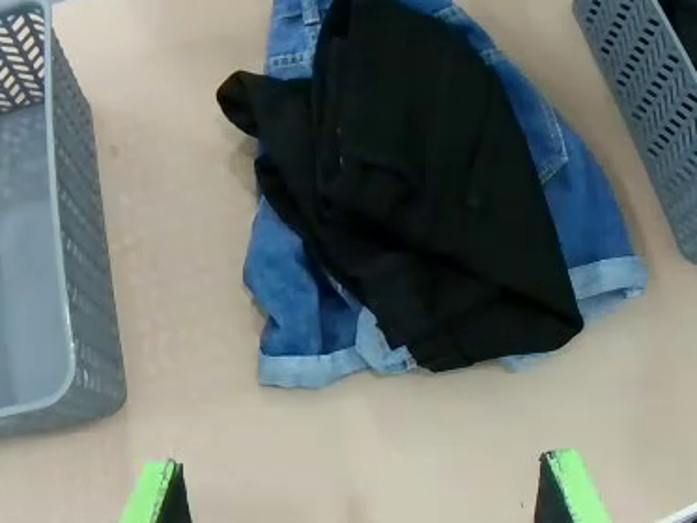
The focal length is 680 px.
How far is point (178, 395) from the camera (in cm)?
47.2
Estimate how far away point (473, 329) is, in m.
0.43
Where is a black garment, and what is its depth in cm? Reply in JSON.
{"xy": [395, 161], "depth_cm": 42.9}
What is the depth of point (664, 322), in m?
0.49
